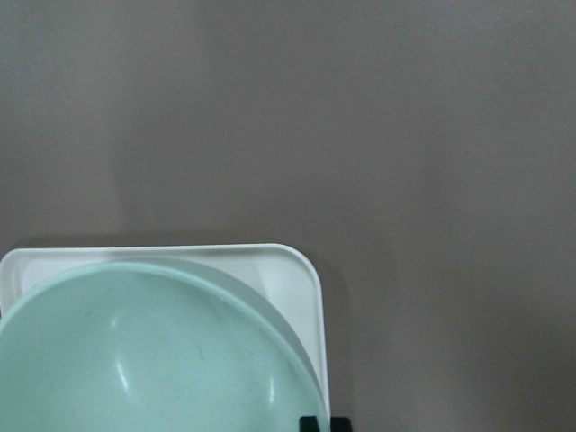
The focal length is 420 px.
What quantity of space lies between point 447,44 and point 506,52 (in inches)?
1.35

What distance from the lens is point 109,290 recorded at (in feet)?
0.64

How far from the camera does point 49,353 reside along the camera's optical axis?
0.19 meters

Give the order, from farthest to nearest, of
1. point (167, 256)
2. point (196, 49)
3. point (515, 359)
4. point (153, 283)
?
1. point (167, 256)
2. point (196, 49)
3. point (515, 359)
4. point (153, 283)

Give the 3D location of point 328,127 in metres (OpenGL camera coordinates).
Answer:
(0.028, 0.060, -0.288)

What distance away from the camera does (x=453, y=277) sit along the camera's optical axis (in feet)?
0.90

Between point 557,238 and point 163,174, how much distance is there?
0.28 meters

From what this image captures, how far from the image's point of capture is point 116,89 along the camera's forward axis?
1.107 feet

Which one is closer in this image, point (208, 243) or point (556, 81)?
point (556, 81)

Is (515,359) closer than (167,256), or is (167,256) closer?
(515,359)

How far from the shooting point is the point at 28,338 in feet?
0.61

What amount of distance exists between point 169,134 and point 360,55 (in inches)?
6.14

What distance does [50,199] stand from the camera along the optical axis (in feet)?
1.22

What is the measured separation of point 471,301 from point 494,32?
0.17 m

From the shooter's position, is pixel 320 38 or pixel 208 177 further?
pixel 208 177

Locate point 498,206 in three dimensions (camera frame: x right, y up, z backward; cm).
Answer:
(13.1, 0.5, -26.1)

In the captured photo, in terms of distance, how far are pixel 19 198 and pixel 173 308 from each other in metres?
0.27

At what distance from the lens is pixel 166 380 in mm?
199

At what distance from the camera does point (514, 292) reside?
26.3cm

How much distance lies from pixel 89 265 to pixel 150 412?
0.21 metres

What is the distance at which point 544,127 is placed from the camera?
0.25 m

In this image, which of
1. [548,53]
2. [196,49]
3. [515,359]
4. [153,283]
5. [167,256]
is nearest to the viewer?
[153,283]

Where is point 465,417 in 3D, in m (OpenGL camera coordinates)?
(0.119, -0.136, -0.279)
